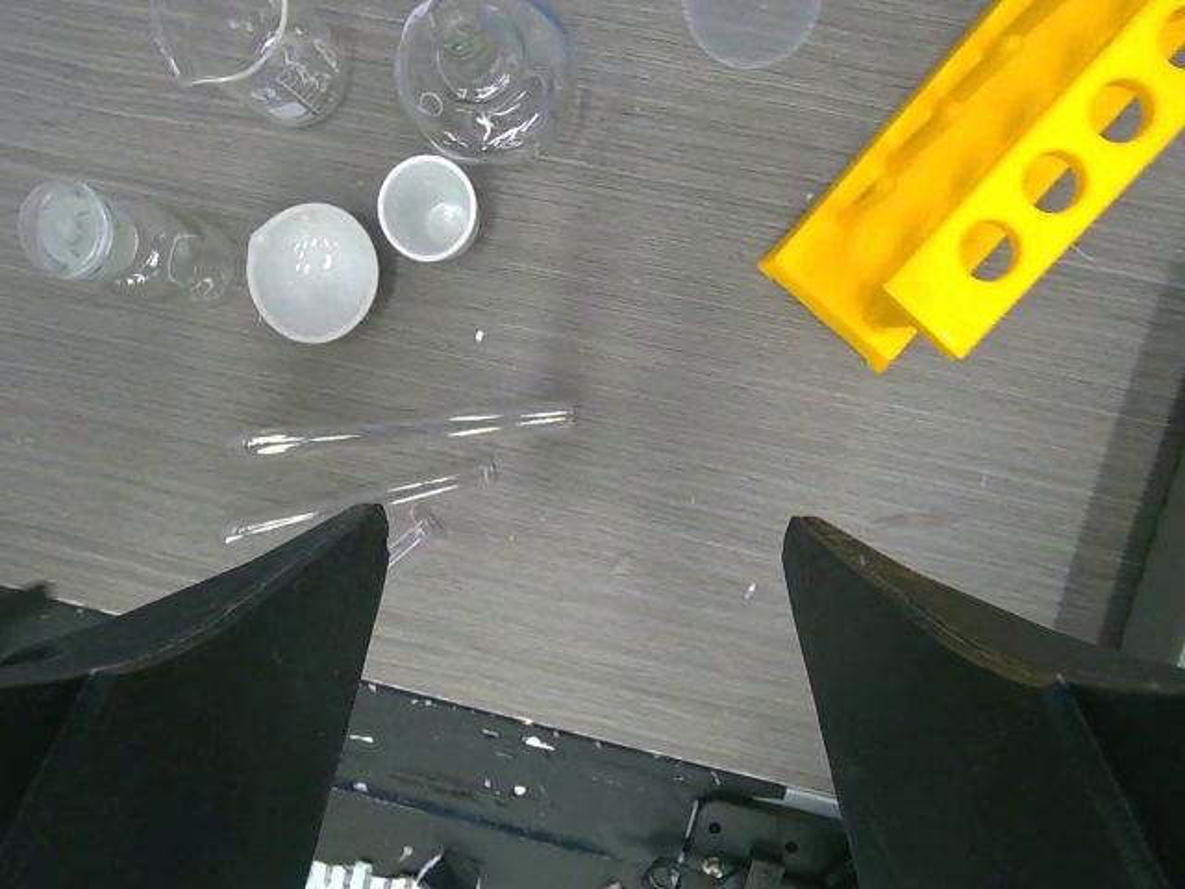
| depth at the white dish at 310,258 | 347 millimetres |
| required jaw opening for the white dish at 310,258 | 65 millimetres |
